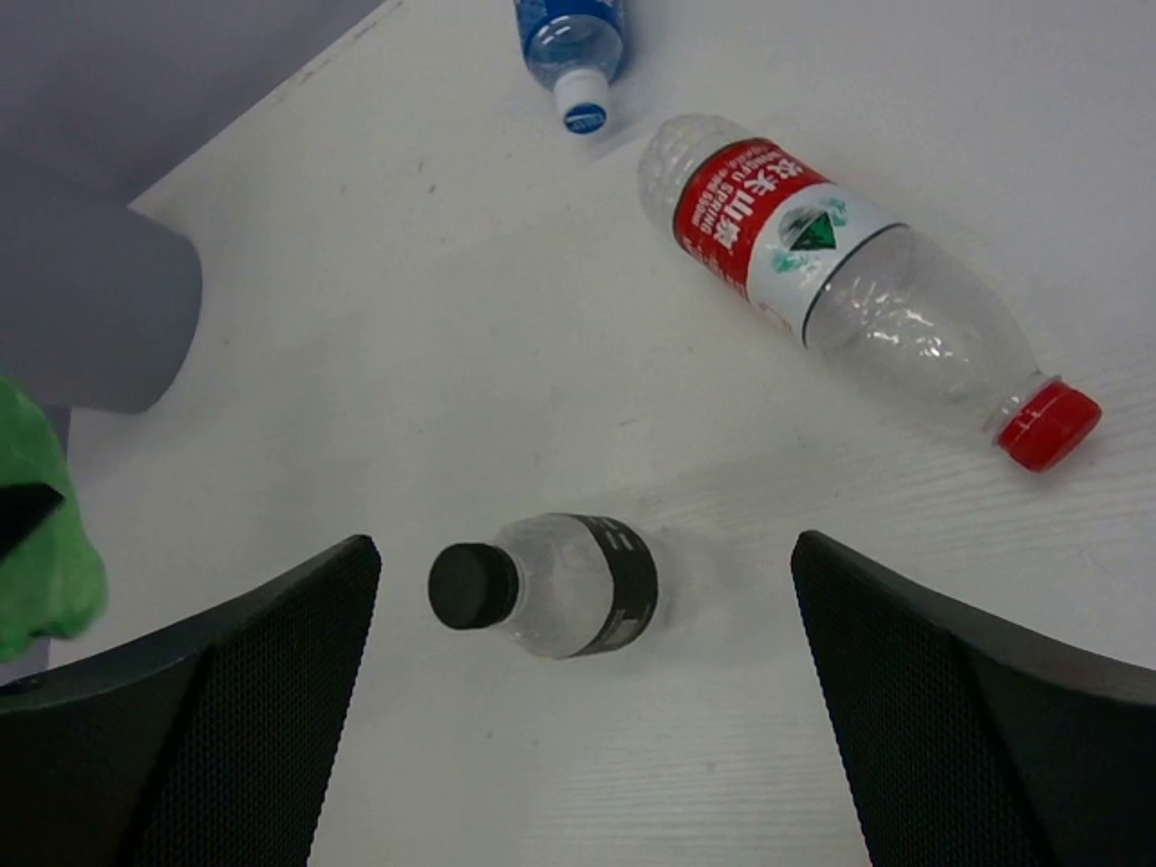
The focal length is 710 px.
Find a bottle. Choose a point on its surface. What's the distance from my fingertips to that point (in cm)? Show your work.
Where the fingertips would meet: pixel (585, 530), depth ≈ 14.9 cm
Bottle: pixel (840, 275), depth ≈ 27.9 cm
Forward = object depth − fingertip depth = 27.9 − 14.9 = 13.0 cm
Right of the fingertips ≈ 9.9 cm
Down from the fingertips ≈ -8.5 cm
Total distance = √(forward² + right² + down²) = √(13.0² + 9.9² + (-8.5)²) = 18.4 cm
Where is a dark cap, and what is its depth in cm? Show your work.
Location: (472, 577)
Edge pixels: (428, 587), (517, 587)
Apparent size = 517 − 428 = 89 px
Physical size ≈ 3.4 cm
Depth = focal length × physical size / apparent size = 710 × 3.4 / 89 = 27.1 cm
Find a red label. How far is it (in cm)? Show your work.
Location: (748, 179)
Edge pixels: (702, 262), (780, 149)
Apparent size = √((780 − 702)² + (262 − 149)²) = 137 px
Physical size ≈ 5.9 cm
Depth = focal length × physical size / apparent size = 710 × 5.9 / 137 = 30.6 cm
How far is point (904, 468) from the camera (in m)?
0.31
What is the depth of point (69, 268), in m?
0.57
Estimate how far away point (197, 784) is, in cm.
8.0
